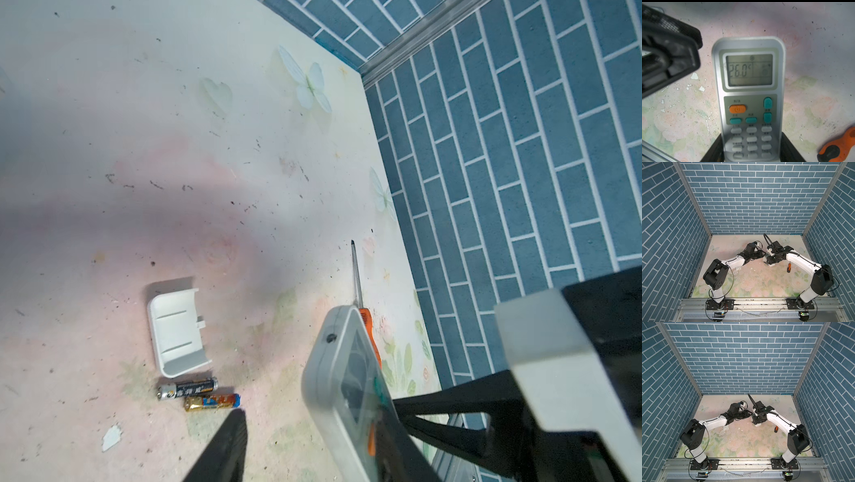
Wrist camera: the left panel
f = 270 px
Depth-wise, along the approach, the white cover at [177, 331] lies in front of the fingers by 10.4cm.
The side-to-side move that centers the gripper on the white cover at [177, 331] is 9.7cm left.
